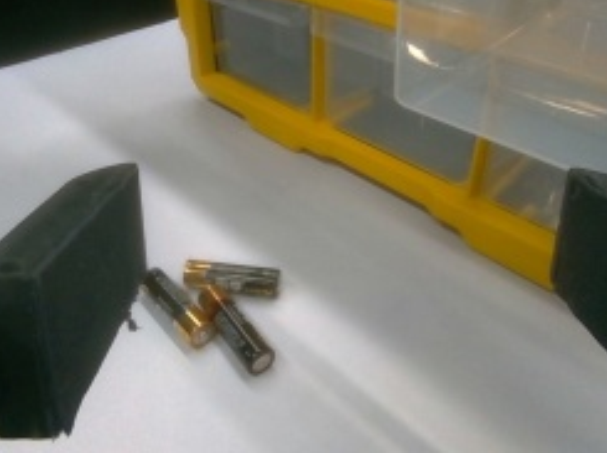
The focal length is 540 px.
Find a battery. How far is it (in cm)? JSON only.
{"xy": [253, 352], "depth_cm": 22.9}
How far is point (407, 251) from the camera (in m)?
0.299
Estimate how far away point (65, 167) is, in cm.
36.9
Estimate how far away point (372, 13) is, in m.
0.295
